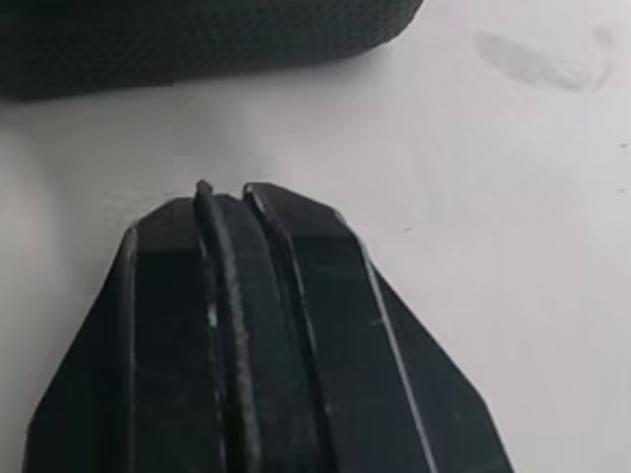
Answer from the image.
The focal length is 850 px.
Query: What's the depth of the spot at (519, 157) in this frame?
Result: Around 12.1 cm
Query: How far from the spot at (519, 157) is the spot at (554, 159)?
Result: Around 0.5 cm
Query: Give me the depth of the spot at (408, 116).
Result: Around 12.1 cm
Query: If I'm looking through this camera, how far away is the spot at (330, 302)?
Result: Around 6.9 cm
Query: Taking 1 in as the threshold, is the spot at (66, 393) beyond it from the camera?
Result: Yes
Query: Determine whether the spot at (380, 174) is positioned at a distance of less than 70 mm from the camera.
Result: No
